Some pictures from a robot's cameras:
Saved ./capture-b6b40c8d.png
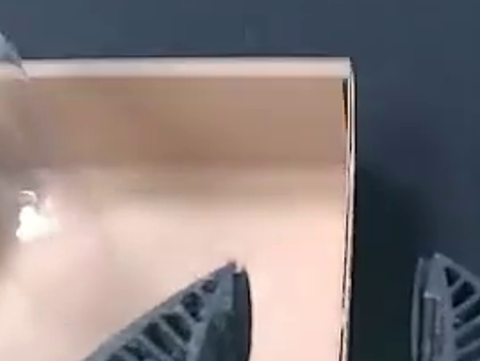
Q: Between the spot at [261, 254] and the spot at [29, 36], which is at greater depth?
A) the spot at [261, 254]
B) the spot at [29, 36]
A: B
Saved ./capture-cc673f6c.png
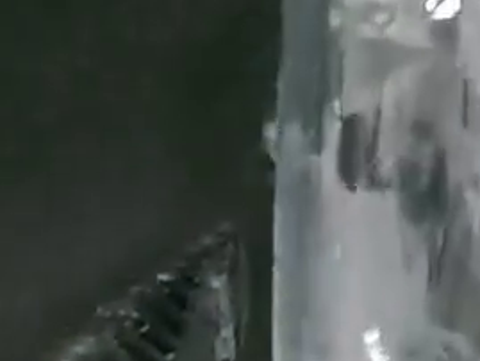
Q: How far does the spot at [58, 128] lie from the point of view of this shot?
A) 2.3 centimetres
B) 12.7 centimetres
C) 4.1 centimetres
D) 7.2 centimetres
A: B
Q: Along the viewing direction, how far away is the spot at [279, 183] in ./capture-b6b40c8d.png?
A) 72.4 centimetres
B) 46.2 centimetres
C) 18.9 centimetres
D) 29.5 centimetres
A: D
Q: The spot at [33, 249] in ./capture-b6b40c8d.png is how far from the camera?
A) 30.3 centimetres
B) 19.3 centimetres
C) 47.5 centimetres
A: A
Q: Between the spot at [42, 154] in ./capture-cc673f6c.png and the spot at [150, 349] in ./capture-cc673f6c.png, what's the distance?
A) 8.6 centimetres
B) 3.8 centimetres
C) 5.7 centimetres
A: B
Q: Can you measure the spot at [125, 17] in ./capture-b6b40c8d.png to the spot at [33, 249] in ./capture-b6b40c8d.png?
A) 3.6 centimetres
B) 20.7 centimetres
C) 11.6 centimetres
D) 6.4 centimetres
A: C
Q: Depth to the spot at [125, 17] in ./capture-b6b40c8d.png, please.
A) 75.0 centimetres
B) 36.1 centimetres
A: B
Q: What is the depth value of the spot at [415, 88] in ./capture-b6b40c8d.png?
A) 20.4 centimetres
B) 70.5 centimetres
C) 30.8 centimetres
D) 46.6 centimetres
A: C
